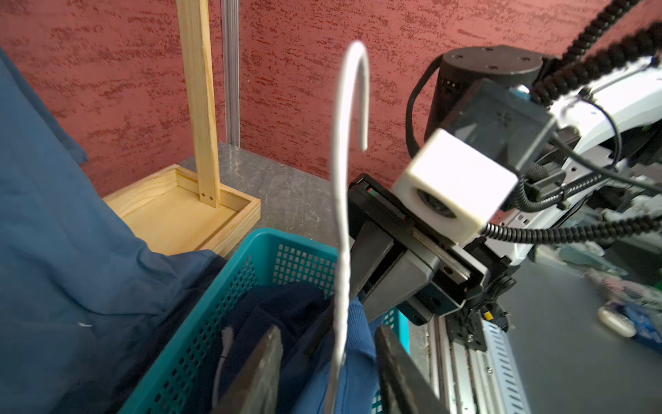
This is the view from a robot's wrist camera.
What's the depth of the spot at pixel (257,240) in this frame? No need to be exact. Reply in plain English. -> The spot at pixel (257,240) lies at roughly 381 millimeters from the camera.
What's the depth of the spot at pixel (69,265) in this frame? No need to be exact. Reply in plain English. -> The spot at pixel (69,265) lies at roughly 256 millimeters from the camera.
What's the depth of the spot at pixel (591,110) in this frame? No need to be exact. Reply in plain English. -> The spot at pixel (591,110) lies at roughly 247 millimeters from the camera.
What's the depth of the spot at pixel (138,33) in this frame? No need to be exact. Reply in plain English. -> The spot at pixel (138,33) lies at roughly 456 millimeters from the camera.
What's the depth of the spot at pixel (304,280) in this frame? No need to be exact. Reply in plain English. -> The spot at pixel (304,280) lies at roughly 415 millimeters from the camera.
